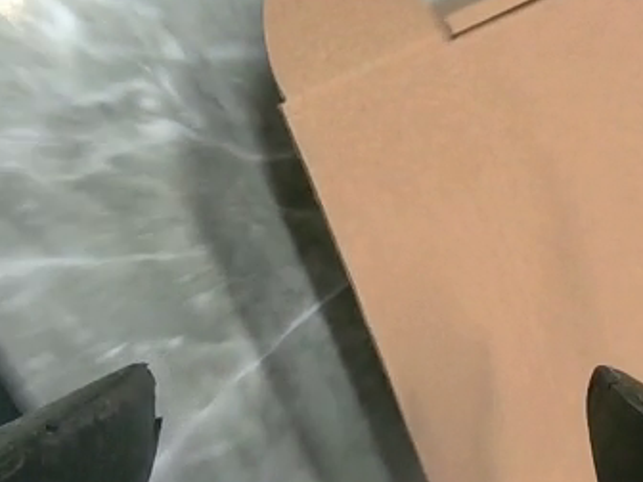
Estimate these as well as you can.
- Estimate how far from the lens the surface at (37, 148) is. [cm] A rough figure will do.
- Around 19 cm.
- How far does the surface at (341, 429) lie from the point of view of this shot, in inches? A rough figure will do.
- Around 10 in.
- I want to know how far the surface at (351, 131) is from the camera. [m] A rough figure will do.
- Somewhere near 0.17 m.
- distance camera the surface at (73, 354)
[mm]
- It's roughly 201 mm from the lens.
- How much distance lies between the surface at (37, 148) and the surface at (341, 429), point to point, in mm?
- Approximately 125 mm.
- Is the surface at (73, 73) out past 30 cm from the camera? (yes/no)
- No
